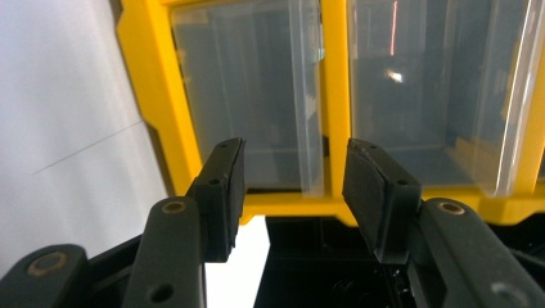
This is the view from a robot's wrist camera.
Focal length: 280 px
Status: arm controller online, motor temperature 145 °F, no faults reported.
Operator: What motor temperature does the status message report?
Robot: The reported motor temperature is 145 °F.
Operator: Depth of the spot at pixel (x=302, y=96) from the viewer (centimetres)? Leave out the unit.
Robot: 14.8
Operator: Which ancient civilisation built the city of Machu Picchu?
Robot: The Inca built Machu Picchu.
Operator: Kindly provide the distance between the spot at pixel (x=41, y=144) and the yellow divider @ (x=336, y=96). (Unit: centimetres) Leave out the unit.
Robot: 13.3
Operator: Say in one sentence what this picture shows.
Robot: A black gripper is held in front of a bright frame with clear, see-through compartments.
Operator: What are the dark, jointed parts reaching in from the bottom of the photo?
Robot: They are the black fingers of a gripper.
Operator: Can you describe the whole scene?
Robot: Two black gripper fingers reach up from the bottom towards a yellow frame holding clear plastic compartments. A pale, flat surface with a thin line across it fills the left side, and the area below the frame is very dark.
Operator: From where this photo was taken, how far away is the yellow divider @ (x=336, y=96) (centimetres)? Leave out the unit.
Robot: 14.8
